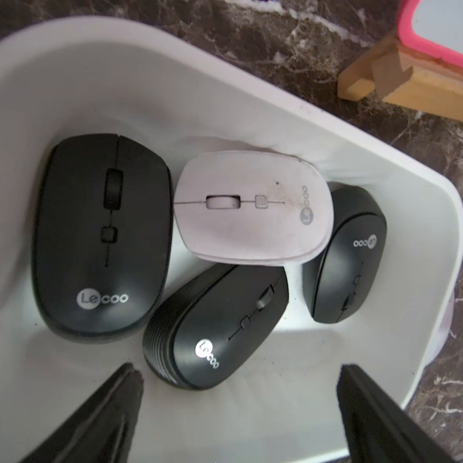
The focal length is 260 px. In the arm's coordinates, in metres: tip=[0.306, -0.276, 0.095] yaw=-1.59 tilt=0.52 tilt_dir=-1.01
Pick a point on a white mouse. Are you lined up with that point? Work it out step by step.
White mouse: pixel (254, 208)
Where the gripper would land: (199, 313)
Gap right in the image ≈ 0.029 m
Gap up in the image ≈ 0.053 m
Image right, in the arm's axes = (cos(yaw), sin(yaw)) = (cos(-1.59), sin(-1.59)) = (-0.019, -1.000)
Image up, in the arm's axes = (-sin(yaw), cos(yaw)) = (1.000, -0.019)
Move = gap right · image right + gap up · image up = 0.029 · (-0.019, -1.000) + 0.053 · (1.000, -0.019) = (0.052, -0.030) m
Goal = tip + move = (0.306, -0.276) + (0.052, -0.030) = (0.358, -0.306) m
Distance to move = √(0.052² + (-0.030)²) = 0.060 m
Lined up (within 0.02 m)? 0.060 ≥ 0.02, so no
